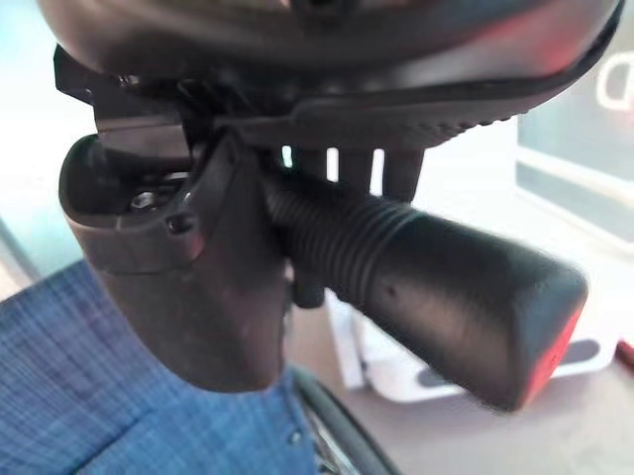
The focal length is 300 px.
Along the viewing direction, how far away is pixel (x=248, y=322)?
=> Estimated at 7.5 centimeters.
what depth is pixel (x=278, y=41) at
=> 4.3 centimeters, roughly.
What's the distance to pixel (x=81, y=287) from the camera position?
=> It's 13.1 centimeters away.
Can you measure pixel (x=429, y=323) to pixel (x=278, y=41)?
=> Looks like 5.7 centimeters.
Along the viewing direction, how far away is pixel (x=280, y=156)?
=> Looks like 9.8 centimeters.
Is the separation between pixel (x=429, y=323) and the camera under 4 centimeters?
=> No
